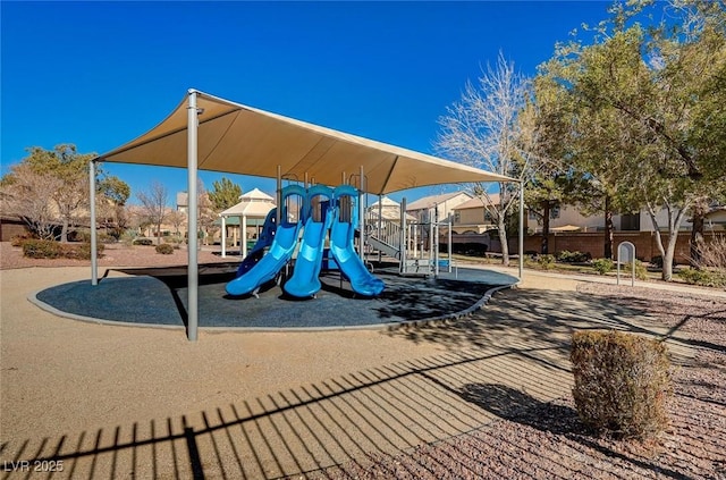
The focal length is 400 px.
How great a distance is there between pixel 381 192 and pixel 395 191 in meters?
0.72

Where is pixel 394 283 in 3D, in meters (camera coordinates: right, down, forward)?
(0.89, 1.22, 11.33)

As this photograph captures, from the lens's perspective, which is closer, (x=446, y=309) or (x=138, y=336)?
(x=138, y=336)

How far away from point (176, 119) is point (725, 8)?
10094 millimetres

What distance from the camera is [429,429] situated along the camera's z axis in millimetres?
2998

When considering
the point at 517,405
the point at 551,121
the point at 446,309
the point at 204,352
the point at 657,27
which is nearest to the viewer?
the point at 517,405

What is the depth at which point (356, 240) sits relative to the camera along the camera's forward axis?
13.8 m

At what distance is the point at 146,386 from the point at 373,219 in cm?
1110

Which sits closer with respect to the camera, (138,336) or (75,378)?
(75,378)

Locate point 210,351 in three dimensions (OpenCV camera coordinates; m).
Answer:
(-1.91, 1.39, 5.00)

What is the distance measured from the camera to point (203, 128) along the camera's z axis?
9008 mm

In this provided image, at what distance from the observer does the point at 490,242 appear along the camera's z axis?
3391 cm

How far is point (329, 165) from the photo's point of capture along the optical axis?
1336 cm

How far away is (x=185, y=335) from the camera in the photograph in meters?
5.75

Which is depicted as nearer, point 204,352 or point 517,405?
point 517,405

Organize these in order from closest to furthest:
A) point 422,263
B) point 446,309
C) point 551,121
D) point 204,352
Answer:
point 204,352 → point 446,309 → point 422,263 → point 551,121

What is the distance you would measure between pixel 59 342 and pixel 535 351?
6.24 metres

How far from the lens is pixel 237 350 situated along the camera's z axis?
5.05 metres

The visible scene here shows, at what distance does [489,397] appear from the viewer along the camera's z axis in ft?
11.9

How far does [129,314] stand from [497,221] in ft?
57.9

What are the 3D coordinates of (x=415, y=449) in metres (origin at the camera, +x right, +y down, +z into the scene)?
(0.36, 1.41, 2.69)

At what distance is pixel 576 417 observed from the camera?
10.2 ft

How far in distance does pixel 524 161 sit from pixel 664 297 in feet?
34.9
